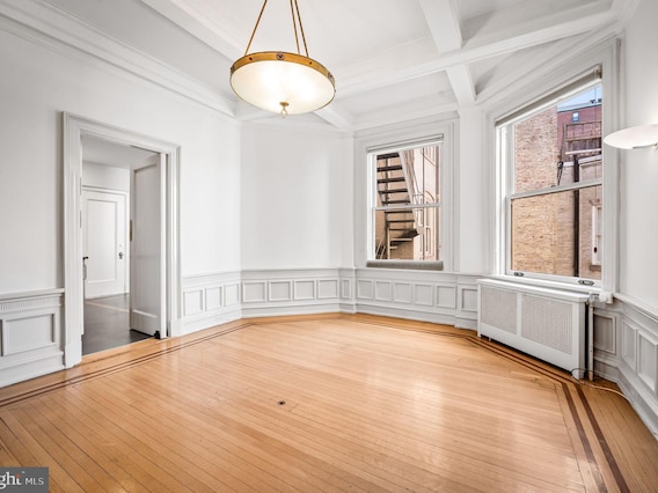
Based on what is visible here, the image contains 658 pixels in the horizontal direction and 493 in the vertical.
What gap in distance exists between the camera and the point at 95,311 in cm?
569

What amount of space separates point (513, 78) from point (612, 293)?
8.14ft

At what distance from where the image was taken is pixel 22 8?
2.68 metres

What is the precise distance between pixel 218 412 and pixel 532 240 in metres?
3.61

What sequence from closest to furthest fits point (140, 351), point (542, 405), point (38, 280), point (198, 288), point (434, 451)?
1. point (434, 451)
2. point (542, 405)
3. point (38, 280)
4. point (140, 351)
5. point (198, 288)

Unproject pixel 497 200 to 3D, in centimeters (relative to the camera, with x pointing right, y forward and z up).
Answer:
(211, 398, 57)

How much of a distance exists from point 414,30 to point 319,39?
0.97 metres

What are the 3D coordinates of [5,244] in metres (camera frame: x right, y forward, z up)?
(-2.65, 2.75, 0.01)

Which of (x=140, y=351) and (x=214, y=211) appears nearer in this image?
(x=140, y=351)

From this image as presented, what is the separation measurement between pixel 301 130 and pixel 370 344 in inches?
136

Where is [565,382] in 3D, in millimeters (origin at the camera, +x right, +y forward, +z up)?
(2026, 2699, -1162)

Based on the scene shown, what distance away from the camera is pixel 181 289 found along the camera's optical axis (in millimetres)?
4214

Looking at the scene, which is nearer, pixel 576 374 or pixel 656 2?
pixel 656 2

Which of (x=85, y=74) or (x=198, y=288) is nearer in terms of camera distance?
(x=85, y=74)

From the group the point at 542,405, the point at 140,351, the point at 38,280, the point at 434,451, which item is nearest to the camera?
the point at 434,451

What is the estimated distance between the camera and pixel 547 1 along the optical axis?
8.88 feet

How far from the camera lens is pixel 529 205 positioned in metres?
3.68

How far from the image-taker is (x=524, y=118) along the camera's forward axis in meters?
3.69

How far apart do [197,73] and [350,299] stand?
12.7 feet

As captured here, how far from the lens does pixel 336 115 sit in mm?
4744

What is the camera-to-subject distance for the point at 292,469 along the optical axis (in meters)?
1.73

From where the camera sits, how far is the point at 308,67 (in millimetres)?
2040

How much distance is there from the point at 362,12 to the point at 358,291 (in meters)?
3.81
